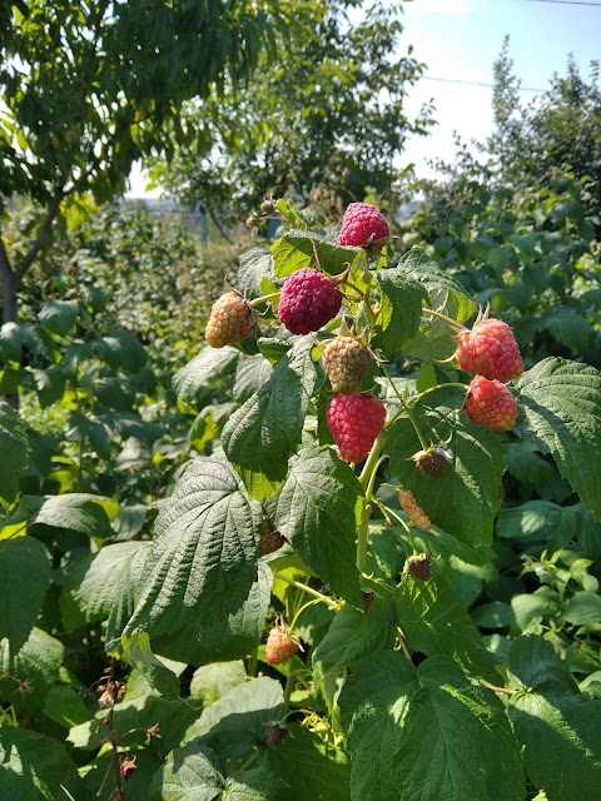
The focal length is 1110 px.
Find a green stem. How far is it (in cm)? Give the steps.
Position in the image: (367, 501)
Endpoints: (359, 573), (381, 432)
Span in the image = √((381 − 359)² + (573 − 432)²) = 143 px
True span ≈ 5.4 cm
Depth = focal length × true span ÷ span in the image = 1110 × 5.4 ÷ 143 = 41.9 cm
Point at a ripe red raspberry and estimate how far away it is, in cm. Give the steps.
Position in the image: (354, 423)
Endpoints: (352, 461), (357, 392)
Span in the image = √((357 − 352)² + (461 − 392)²) = 69 px
True span ≈ 2.3 cm
Depth = focal length × true span ÷ span in the image = 1110 × 2.3 ÷ 69 = 37.0 cm
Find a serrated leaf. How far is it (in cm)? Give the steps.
Position in the image: (199, 550)
Endpoints: (158, 635), (233, 469)
Span in the image = √((233 − 158)² + (635 − 469)²) = 182 px
True span ≈ 6.4 cm
Depth = focal length × true span ÷ span in the image = 1110 × 6.4 ÷ 182 = 39.0 cm
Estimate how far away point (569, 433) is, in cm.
37.2
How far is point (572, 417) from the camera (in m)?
0.38
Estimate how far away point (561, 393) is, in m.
0.38
